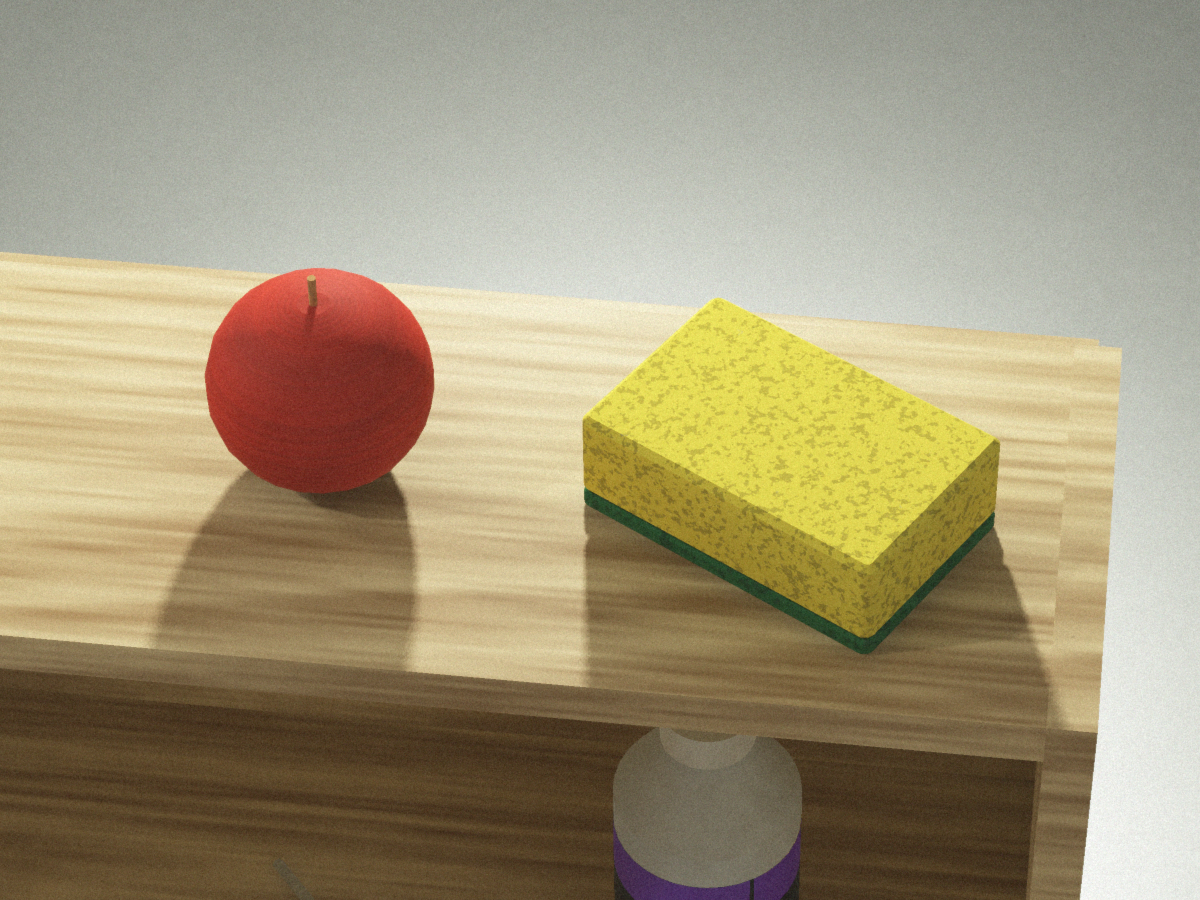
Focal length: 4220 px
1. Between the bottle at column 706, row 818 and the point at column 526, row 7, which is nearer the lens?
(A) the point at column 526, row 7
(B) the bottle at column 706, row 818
B
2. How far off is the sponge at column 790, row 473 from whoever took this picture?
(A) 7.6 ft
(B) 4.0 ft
B
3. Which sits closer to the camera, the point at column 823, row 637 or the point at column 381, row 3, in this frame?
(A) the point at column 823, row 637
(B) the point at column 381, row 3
A
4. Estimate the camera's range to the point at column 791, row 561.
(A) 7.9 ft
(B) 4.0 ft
B
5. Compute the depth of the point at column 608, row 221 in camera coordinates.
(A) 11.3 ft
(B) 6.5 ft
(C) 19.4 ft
B
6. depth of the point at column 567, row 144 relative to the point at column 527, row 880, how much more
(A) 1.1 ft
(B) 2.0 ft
B
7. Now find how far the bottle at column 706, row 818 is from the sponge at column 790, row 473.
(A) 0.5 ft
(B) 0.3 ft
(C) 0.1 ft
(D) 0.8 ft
A
